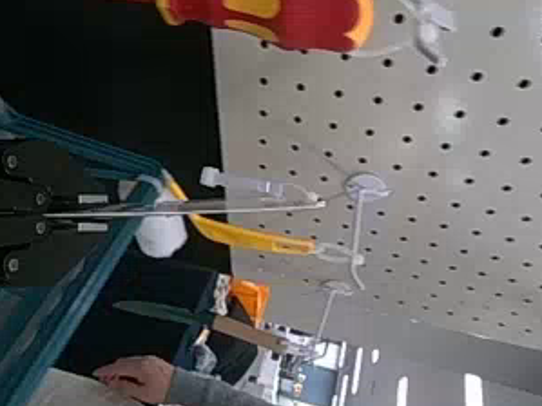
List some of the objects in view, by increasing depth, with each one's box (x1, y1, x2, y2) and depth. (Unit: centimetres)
1. orange plastic object: [169, 179, 315, 256]; 31.3 cm
2. white pegboard hook: [344, 172, 392, 290]; 34.8 cm
3. knife with wooden handle: [112, 301, 288, 353]; 45.1 cm
4. orange plastic object: [230, 279, 270, 326]; 170.2 cm

